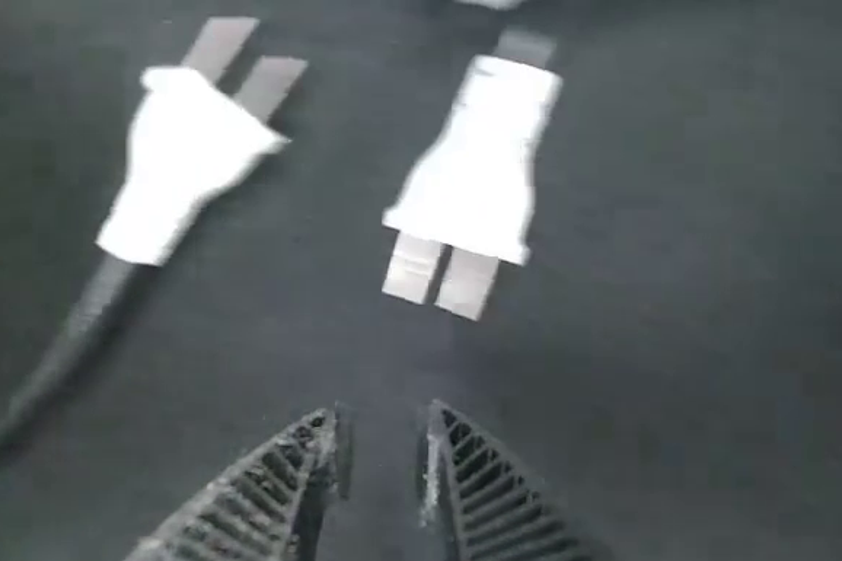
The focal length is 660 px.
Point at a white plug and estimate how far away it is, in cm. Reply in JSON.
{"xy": [195, 142], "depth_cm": 14.0}
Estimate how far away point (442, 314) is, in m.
0.15
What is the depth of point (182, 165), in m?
0.14
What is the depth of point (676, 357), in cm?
15.2
